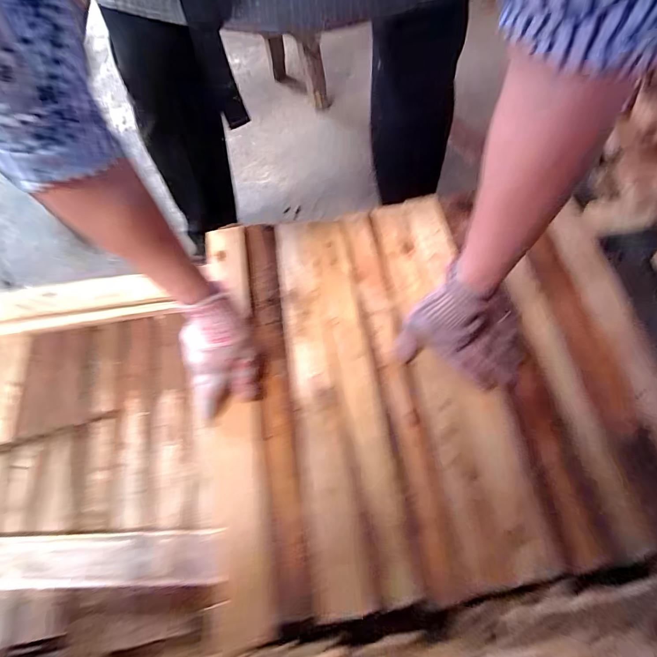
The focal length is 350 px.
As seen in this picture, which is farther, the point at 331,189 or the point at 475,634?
the point at 331,189

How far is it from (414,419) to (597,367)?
0.814 ft

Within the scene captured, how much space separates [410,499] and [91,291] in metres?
0.589

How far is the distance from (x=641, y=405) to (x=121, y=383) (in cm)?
70.3

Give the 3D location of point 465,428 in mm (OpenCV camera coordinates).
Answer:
(164, 119, 419)

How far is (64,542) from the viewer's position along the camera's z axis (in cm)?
43.1

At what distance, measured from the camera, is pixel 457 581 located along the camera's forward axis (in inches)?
14.31

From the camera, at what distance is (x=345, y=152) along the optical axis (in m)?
0.968

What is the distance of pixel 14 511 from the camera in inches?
18.18

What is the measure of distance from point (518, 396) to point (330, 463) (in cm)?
24.3

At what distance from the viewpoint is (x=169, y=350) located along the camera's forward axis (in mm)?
540

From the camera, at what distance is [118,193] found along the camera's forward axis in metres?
0.305

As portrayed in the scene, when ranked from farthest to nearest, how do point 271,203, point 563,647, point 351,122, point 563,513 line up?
point 351,122, point 271,203, point 563,513, point 563,647

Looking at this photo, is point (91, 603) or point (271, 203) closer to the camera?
point (91, 603)

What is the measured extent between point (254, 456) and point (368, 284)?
0.893 ft

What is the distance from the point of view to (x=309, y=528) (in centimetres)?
38.8

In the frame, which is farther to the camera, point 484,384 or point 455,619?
point 484,384

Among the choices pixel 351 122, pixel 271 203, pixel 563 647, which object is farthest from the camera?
pixel 351 122

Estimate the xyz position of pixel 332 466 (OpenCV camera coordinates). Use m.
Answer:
(0.005, 0.161, 0.408)

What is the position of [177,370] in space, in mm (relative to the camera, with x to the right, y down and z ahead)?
(-226, 62, 523)

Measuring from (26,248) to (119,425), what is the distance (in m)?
0.700

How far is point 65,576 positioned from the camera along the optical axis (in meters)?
0.408

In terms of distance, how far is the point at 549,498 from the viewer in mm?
392
